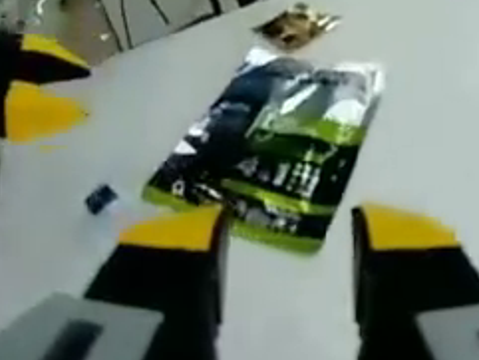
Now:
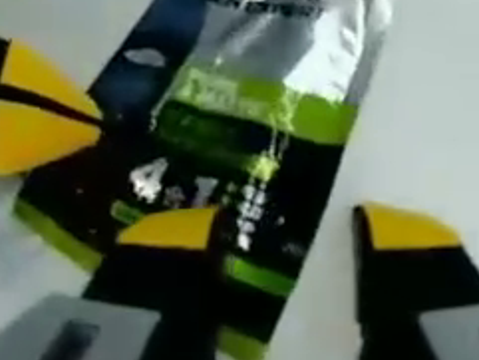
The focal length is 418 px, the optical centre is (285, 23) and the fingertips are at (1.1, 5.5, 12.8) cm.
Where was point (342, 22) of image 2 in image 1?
[358, 89]
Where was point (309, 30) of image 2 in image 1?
[337, 93]
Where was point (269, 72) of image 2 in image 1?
[315, 114]
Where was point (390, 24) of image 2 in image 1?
[384, 90]
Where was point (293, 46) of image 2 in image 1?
[329, 102]
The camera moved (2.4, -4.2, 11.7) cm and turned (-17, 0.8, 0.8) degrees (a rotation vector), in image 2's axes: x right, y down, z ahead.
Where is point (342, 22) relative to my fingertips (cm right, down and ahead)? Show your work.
Same point in image 1: (358, 89)
Lens distortion: small
Corrected for the turn = (358, 89) rotated by (17, -0.8, -0.8) degrees = (352, -37)
Disparity in y = -37 − 22 = -59 px
Pixels from centre = -37 − 23 = -60 px
Depth = (focal length × move down − pixels from centre × move ahead) ÷ disparity = (418 × (-4.2) − (-60) × 11.7) ÷ (-59) = (-1755.6 − (-702)) ÷ (-59) = -1053.6 ÷ (-59) = 17.9 cm
Right of the camera = (x − centre x) × depth ÷ focal length = (342 − 285) × 17.9 ÷ 418 = 2.4 cm
Down from the camera = (y − centre y) × depth ÷ focal length = (22 − 23) × 17.9 ÷ 418 = 0.0 cm
Offset = (right, down, depth) − fingertips = (2.4, 0.0, 17.9) − (1.1, 5.5, 12.8) = (1.3, -5.5, 5.1) cm
Between the fingers? no
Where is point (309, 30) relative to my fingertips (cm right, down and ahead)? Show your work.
Same point in image 1: (337, 93)
Lens distortion: small
Corrected for the turn = (337, 93) rotated by (17, -0.8, -0.8) degrees = (331, -33)
Disparity in y = -33 − 30 = -63 px
Pixels from centre = -33 − 23 = -56 px
Depth = (focal length × move down − pixels from centre × move ahead) ÷ disparity = (418 × (-4.2) − (-56) × 11.7) ÷ (-63) = (-1755.6 − (-655.2)) ÷ (-63) = -1100.4 ÷ (-63) = 17.5 cm
Right of the camera = (x − centre x) × depth ÷ focal length = (309 − 285) × 17.5 ÷ 418 = 1.0 cm
Down from the camera = (y − centre y) × depth ÷ focal length = (30 − 23) × 17.5 ÷ 418 = 0.3 cm
Offset = (right, down, depth) − fingertips = (1.0, 0.3, 17.5) − (1.1, 5.5, 12.8) = (-0.1, -5.2, 4.7) cm
Between the fingers? no
